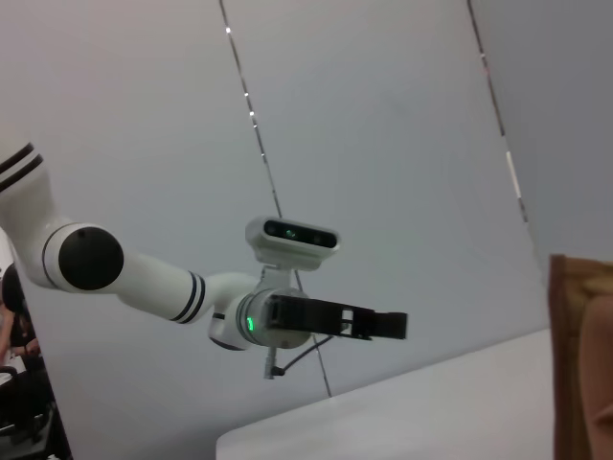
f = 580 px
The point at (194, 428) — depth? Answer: Approx. 86.5 centimeters.
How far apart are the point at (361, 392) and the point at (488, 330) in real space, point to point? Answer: Approx. 23.5 centimeters.
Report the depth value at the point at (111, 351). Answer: Approx. 84.8 centimeters.
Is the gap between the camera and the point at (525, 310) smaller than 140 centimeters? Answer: Yes.
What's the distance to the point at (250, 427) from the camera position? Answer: Approx. 86.5 centimeters.
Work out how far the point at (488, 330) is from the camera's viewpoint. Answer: Approx. 95.0 centimeters.
